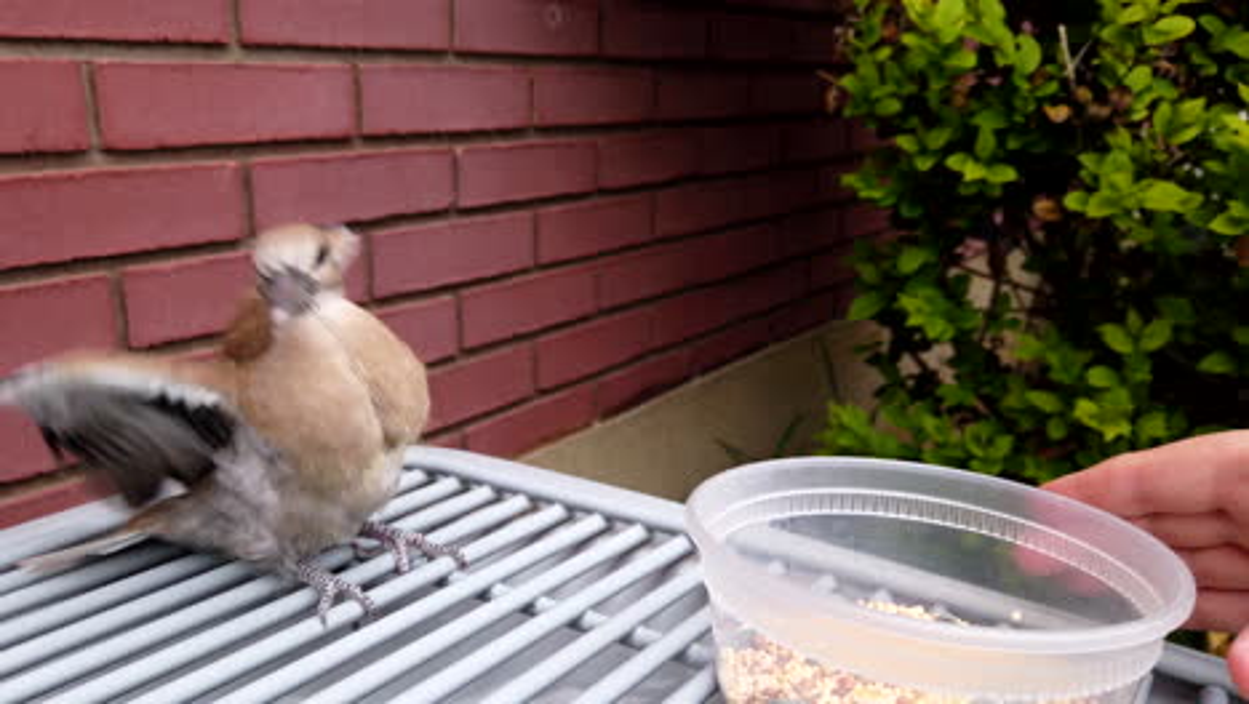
Q1. How long is the plastic tub rim at column 938, row 628 in actual size in cm? Format: JSON
A1. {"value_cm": 11.5}

